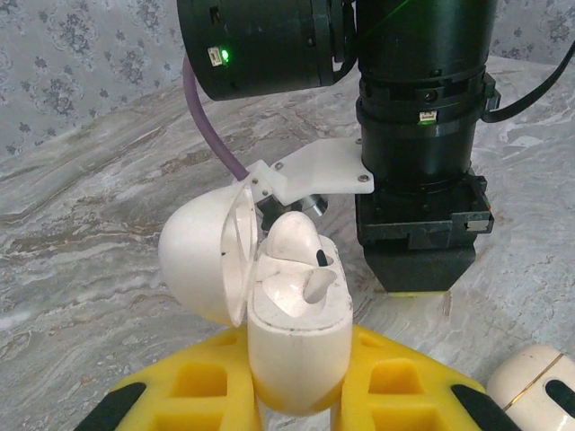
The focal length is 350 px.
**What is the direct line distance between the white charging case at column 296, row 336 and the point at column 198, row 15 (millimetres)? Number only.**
132

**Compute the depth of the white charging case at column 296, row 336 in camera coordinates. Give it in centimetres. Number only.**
5.8

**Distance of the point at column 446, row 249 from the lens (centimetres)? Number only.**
19.2

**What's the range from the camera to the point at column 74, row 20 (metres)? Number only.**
0.459

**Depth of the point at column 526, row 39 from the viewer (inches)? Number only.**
22.5

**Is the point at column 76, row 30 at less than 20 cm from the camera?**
Nope.

